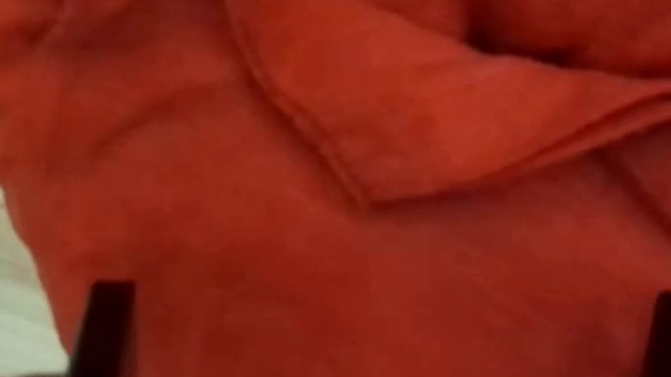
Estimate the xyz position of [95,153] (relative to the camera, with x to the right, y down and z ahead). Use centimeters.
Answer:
(-4.4, -0.7, 16.9)

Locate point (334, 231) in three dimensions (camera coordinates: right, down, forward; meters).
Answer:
(0.000, 0.008, 0.174)

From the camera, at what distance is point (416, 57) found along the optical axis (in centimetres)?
16.8

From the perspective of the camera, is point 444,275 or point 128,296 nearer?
point 128,296

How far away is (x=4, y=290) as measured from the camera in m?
0.229

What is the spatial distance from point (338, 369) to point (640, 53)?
78mm

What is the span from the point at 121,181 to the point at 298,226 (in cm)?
3.4

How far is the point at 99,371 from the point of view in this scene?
121 millimetres

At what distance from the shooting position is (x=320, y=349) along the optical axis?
178 millimetres

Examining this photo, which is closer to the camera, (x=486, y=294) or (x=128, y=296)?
(x=128, y=296)

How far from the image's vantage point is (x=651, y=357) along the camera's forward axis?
166 millimetres

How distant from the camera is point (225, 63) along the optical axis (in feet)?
0.554

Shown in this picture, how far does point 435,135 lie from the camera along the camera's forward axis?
0.165m

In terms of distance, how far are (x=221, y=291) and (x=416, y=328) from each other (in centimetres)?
3.7

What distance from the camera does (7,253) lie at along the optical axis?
0.227 m

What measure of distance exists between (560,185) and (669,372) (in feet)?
0.119

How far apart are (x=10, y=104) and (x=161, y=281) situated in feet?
0.141

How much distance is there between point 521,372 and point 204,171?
0.070m

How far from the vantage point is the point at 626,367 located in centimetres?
17.9

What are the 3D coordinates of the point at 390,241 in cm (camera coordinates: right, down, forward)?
(1.0, 1.0, 17.5)
